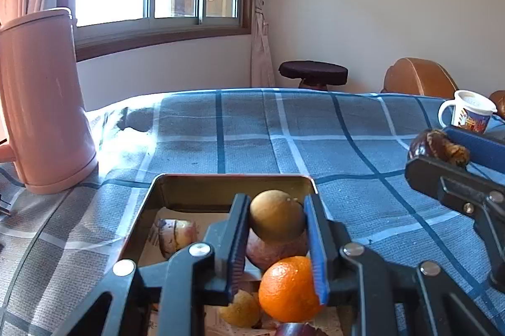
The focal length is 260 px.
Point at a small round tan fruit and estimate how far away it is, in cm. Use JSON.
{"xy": [276, 215], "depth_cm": 10.4}
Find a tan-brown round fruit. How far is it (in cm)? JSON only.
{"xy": [243, 313], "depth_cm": 13.6}
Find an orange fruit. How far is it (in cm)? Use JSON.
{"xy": [287, 296], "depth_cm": 13.0}
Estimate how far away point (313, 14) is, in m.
2.338
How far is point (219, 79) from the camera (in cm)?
200.2
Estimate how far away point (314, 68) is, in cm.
210.7
